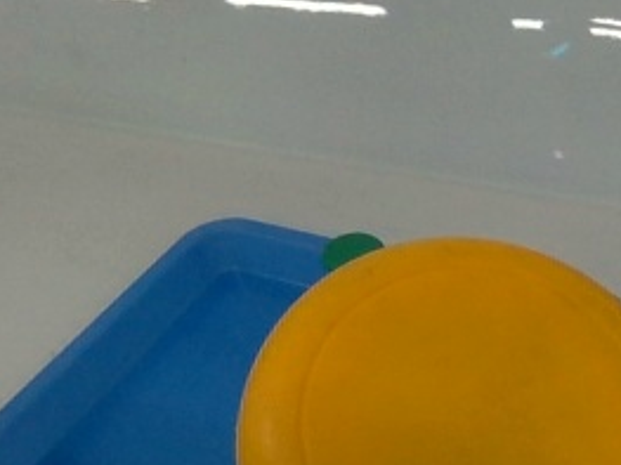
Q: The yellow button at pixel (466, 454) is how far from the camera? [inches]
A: 2.8 in
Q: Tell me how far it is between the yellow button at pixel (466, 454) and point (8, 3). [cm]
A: 95.6 cm
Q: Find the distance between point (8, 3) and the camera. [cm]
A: 94.4 cm
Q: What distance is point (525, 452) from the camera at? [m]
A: 0.070 m
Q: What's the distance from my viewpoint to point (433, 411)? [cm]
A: 7.2 cm
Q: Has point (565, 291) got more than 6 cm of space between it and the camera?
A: yep
